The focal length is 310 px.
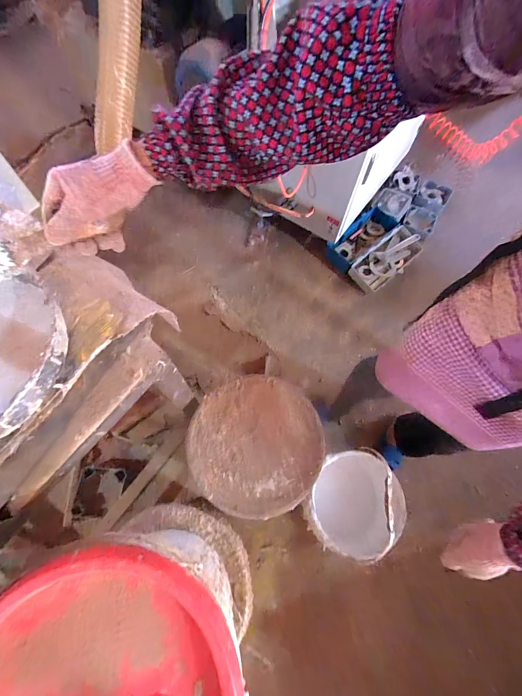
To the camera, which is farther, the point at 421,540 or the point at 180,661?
the point at 421,540

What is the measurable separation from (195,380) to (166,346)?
0.19m

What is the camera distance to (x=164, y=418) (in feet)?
3.55

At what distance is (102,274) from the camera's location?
1.723ft

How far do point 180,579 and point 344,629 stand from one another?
89.2 centimetres

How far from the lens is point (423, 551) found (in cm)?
98.8

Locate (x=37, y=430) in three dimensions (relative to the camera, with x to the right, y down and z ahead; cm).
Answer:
(-30.8, 11.4, 42.1)

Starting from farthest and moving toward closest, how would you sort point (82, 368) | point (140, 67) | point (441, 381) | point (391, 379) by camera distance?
1. point (140, 67)
2. point (391, 379)
3. point (441, 381)
4. point (82, 368)

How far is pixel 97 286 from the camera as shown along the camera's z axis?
19.58 inches

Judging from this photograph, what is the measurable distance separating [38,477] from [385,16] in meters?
0.60

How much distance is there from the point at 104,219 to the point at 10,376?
0.24 metres

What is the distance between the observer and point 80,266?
520mm

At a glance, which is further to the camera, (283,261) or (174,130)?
(283,261)

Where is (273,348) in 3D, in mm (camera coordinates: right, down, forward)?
(50, 3, 1226)

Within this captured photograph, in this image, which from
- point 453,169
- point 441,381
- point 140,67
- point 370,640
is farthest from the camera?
point 453,169

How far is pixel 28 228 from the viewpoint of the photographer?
529 mm

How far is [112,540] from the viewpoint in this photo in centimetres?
38.6

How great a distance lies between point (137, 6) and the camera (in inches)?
38.88

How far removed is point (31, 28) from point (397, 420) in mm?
2320

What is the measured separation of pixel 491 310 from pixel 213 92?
1.608ft

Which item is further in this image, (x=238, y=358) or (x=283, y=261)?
(x=283, y=261)

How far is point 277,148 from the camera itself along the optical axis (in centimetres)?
30.5

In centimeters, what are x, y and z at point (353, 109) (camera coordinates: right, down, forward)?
(8.0, -20.5, 26.3)
